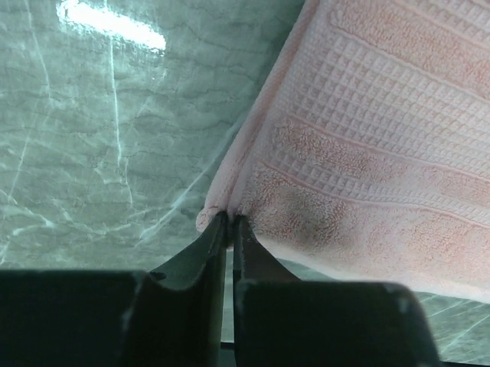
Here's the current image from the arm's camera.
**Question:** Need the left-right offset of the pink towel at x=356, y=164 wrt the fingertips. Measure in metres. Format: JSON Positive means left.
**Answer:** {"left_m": -0.053}

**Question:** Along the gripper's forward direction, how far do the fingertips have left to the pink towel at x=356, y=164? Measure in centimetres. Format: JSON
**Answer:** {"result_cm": 0.5}

